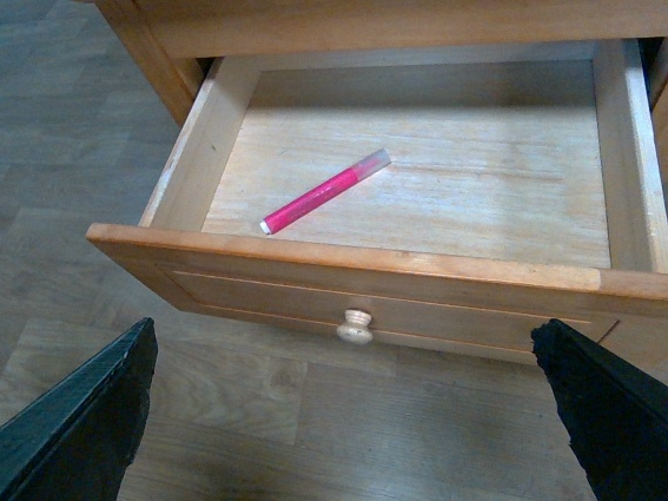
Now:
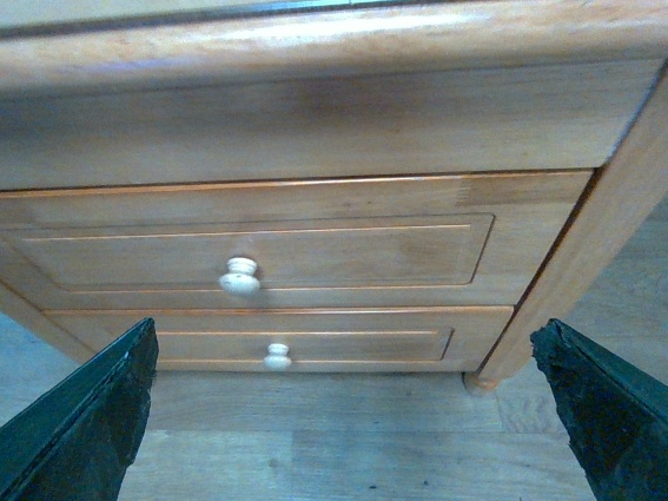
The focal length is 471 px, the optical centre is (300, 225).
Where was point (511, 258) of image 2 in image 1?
[609, 127]
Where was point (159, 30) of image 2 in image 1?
out of view
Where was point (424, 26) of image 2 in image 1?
out of view
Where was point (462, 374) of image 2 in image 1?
hidden
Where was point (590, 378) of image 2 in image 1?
on the gripper
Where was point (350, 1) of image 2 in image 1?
out of view
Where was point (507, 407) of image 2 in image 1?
hidden
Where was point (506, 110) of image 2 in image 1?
out of view
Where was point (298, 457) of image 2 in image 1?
hidden
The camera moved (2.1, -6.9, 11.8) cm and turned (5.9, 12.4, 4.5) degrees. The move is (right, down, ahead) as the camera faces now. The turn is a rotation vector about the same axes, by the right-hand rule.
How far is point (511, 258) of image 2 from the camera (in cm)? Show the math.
In image 1: (609, 127)
Lens distortion: small
With the camera's turn undone = (609, 127) rotated by (-5.9, -12.4, -4.5) degrees = (470, 167)
Disparity in y = 167 - 258 = -91 px
Pixels from centre = 167 - 225 = -58 px
Depth = (focal length × move down - pixels from centre × move ahead) / disparity = (471 × (-6.9) - (-58) × 11.8) / (-91) = (-3249.9 - (-684.4)) / (-91) = -2565.5 / (-91) = 28.2 cm
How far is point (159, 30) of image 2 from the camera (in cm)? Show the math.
In image 1: out of view, so can't triangulate
Depth by eye ≈ 15.6 cm
